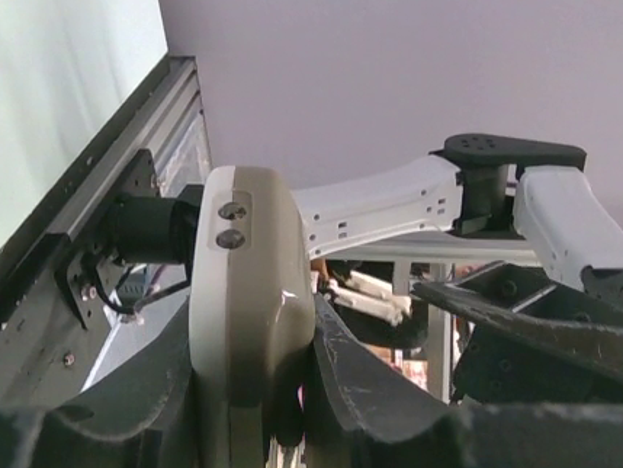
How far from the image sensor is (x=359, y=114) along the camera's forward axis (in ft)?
2.490

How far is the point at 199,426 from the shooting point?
100 millimetres

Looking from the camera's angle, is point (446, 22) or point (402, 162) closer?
point (446, 22)

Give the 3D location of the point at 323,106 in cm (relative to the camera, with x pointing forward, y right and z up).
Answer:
(75.7, 1.4, 17.0)

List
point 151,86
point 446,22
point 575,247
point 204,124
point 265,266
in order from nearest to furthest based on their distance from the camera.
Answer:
point 265,266 < point 575,247 < point 151,86 < point 446,22 < point 204,124

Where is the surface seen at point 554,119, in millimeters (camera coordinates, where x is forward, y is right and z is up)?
(740, 306, 145)

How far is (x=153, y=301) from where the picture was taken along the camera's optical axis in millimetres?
561

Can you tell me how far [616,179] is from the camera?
784 millimetres

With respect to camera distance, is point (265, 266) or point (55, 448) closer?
point (55, 448)

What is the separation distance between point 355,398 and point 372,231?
45.0 cm

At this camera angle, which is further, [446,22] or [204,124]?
[204,124]

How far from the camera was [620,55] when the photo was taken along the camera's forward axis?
0.682 meters

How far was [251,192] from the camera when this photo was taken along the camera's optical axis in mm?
115

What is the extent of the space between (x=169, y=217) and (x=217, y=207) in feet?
1.304

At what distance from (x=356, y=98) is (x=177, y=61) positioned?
23.8cm

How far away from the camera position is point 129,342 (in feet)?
1.859

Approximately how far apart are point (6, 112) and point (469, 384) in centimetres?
32.9

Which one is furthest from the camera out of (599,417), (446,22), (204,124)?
(204,124)

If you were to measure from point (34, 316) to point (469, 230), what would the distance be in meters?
0.400

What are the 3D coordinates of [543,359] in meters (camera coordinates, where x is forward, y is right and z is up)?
(0.239, 0.094, -0.051)

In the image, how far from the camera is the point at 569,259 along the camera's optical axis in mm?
417

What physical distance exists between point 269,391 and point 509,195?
51.3cm

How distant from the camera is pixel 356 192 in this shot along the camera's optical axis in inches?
20.65
